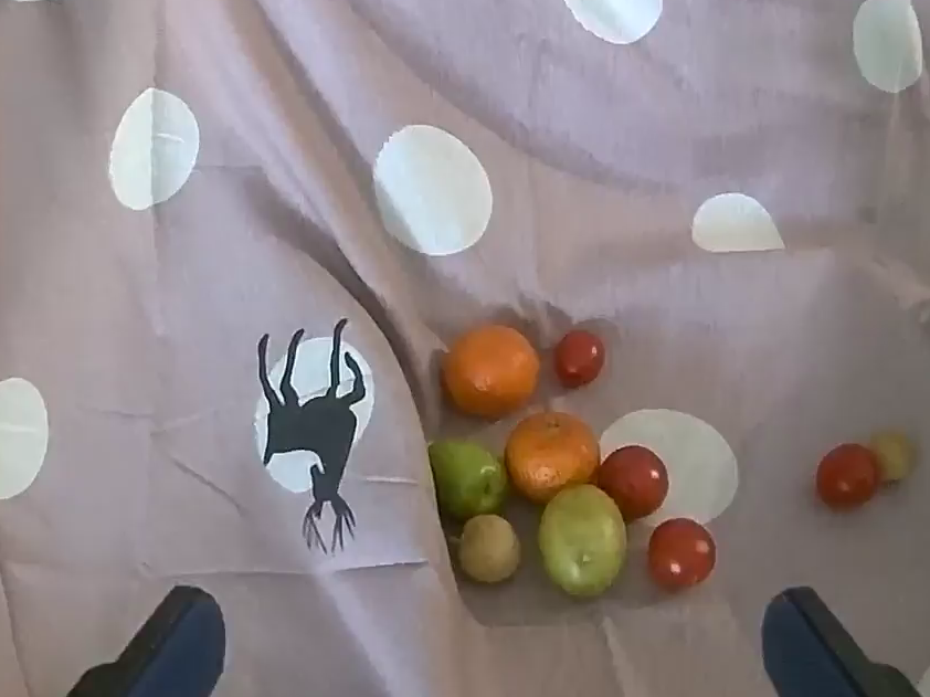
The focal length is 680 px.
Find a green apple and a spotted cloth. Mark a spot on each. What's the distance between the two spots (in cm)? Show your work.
Green apple: pixel (582, 538), depth ≈ 25.5 cm
Spotted cloth: pixel (686, 39), depth ≈ 34.1 cm
Offset in the image plane ≈ 27.3 cm
Depth offset = 34.1 − 25.5 = 8.6 cm
Distance = √(offset in the image plane² + depth offset²) = √(27.3² + 8.6²) = 28.6 cm
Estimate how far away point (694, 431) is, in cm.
32.1
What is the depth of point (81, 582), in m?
0.273
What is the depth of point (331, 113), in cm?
32.6
